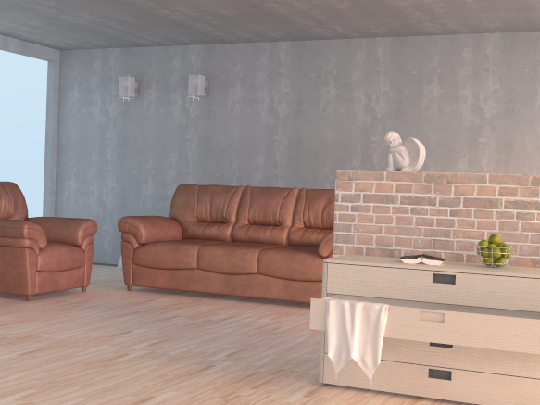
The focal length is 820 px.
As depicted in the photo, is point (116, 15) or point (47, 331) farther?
point (116, 15)

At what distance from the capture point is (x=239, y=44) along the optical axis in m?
8.70

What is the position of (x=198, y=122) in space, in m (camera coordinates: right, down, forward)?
(-0.77, -0.86, 8.90)

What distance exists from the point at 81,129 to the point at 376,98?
355 cm

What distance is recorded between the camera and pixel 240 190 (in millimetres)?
7666

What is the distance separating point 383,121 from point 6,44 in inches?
162

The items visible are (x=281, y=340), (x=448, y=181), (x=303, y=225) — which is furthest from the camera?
(x=303, y=225)

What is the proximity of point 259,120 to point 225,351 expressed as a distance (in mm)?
4266

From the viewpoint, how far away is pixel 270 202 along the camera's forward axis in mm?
7434

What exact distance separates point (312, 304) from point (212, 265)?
10.4 ft

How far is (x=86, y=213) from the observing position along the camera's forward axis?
9500 mm

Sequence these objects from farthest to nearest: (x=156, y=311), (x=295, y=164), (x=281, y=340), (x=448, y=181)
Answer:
(x=295, y=164) → (x=156, y=311) → (x=281, y=340) → (x=448, y=181)

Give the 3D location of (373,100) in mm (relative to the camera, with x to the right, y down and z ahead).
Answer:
(1024, -1006, 8101)

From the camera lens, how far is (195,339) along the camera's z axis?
5.04m

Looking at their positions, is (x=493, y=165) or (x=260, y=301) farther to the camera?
(x=493, y=165)

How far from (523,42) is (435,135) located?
116cm

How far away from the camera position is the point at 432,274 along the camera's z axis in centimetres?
372

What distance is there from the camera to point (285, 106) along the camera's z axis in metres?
8.48

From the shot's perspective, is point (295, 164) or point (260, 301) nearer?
point (260, 301)

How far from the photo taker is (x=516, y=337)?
3366 millimetres

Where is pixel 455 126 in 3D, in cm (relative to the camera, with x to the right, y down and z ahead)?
(176, -72, 777)

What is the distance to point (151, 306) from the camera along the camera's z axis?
20.9ft

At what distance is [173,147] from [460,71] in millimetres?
3198
